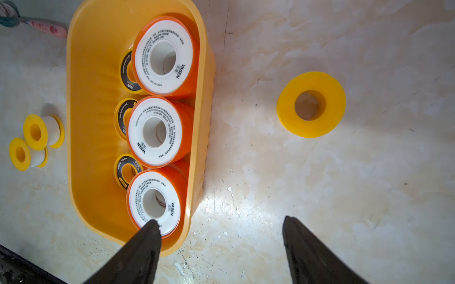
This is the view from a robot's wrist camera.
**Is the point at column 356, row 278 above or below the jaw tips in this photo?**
below

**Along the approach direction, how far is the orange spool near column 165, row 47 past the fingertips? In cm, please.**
12.5 cm

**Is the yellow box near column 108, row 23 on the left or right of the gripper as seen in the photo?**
left

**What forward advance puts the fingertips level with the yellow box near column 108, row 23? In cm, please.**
15.5 cm

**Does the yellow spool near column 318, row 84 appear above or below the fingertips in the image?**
above

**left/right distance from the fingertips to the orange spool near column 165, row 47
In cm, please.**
6.2 cm to the left

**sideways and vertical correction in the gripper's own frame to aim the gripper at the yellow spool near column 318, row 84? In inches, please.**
3.5 in to the right, then 2.5 in up

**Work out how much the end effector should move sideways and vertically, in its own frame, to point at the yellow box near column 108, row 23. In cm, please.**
13.4 cm to the left, then 11.6 cm up

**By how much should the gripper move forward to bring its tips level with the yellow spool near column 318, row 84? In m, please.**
0.092 m

